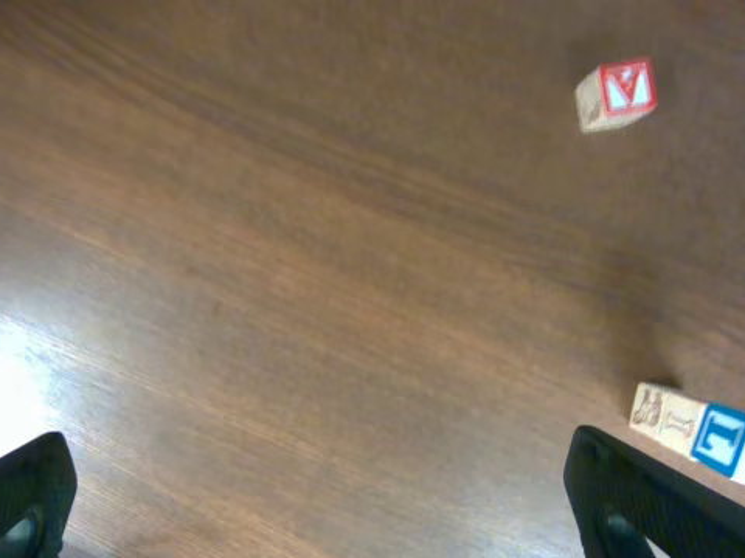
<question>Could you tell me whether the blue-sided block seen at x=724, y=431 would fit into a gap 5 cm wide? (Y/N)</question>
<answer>Y</answer>
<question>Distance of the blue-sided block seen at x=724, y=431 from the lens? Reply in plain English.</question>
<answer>Measured from the camera, the blue-sided block seen at x=724, y=431 is 24.4 cm away.</answer>
